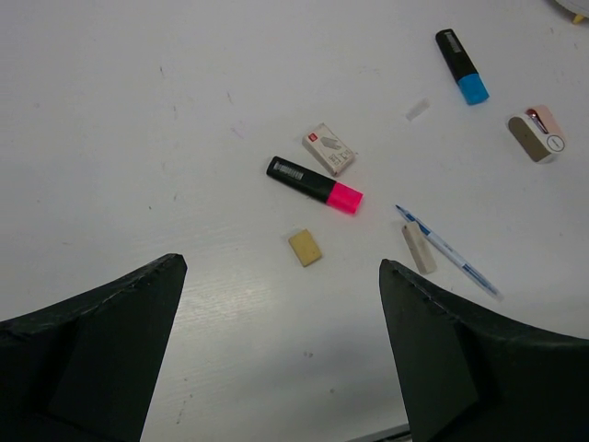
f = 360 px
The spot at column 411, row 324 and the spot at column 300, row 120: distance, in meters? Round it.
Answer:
About 0.34 m
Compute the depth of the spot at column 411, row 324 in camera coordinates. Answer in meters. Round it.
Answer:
About 0.11 m
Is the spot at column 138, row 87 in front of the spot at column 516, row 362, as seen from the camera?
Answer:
No
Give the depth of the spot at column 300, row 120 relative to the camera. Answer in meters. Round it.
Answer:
About 0.42 m
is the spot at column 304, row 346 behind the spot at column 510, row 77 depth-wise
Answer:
No
